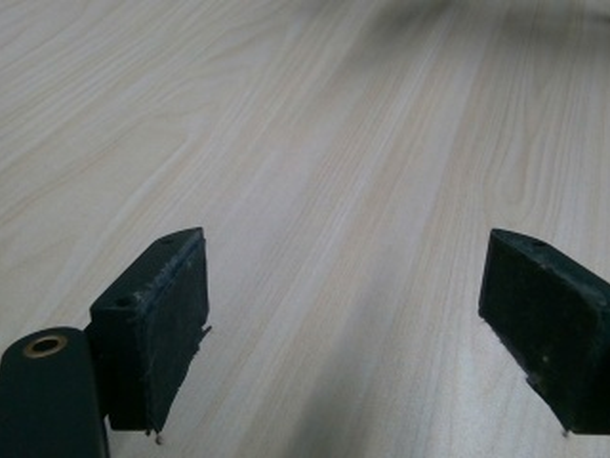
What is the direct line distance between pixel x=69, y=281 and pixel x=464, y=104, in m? Estimated: 0.224 metres.
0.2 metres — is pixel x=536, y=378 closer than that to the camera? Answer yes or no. yes
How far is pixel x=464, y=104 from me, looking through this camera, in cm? It's 24.3 centimetres away.
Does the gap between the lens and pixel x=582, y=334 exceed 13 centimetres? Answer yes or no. no
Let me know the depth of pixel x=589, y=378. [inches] The depth is 2.7 inches.
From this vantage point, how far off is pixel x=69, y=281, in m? 0.159 metres.
